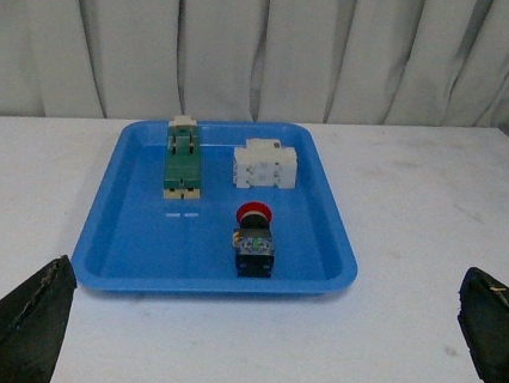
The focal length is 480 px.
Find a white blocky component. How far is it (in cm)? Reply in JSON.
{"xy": [263, 162], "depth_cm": 57.5}
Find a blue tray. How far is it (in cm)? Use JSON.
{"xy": [143, 242], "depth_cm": 50.2}
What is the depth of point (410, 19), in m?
0.662
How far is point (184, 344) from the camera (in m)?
0.395
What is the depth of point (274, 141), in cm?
61.9
